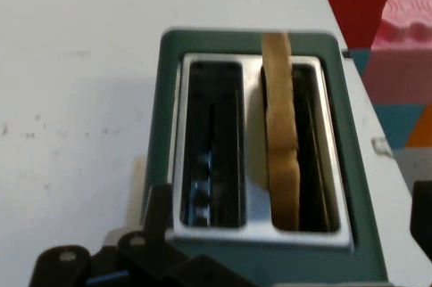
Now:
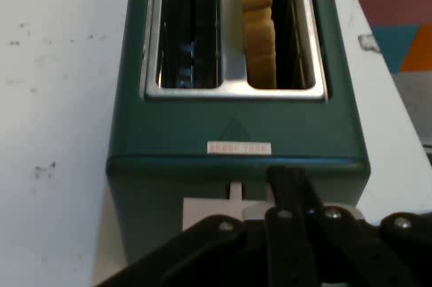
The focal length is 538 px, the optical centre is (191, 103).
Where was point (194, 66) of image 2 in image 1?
[211, 177]
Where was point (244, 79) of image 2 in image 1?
[268, 220]
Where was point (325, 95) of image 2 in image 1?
[351, 244]
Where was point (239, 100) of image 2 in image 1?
[264, 245]
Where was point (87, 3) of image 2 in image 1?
[103, 94]
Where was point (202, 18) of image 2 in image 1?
[220, 129]
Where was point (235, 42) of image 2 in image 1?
[258, 178]
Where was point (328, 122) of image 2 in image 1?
[355, 275]
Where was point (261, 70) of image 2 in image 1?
[284, 207]
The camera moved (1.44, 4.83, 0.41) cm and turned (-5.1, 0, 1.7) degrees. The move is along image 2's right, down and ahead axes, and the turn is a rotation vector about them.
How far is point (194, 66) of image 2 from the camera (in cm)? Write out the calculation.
Match in image 1: (211, 177)
Lens distortion: small
Corrected for the turn = (211, 177) rotated by (5.1, 0, -1.7) degrees = (212, 128)
Shift in y = 128 - 66 = 62 px
Pixels from centre = 128 - 103 = 25 px
Depth = (focal length * move down - pixels from centre * move ahead) / shift = (538 * 4.83 - 25 * 0.41) / 62 = (2598.54 - 10.25) / 62 = 2588.29 / 62 = 41.7 cm
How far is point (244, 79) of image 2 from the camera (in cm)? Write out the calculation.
Match in image 1: (268, 220)
Lens distortion: small
Corrected for the turn = (268, 220) rotated by (5.1, 0, -1.7) degrees = (270, 168)
Shift in y = 168 - 79 = 89 px
Pixels from centre = 168 - 103 = 65 px
Depth = (focal length * move down - pixels from centre * move ahead) / shift = (538 * 4.83 - 65 * 0.41) / 89 = (2598.54 - 26.65) / 89 = 2571.89 / 89 = 28.9 cm
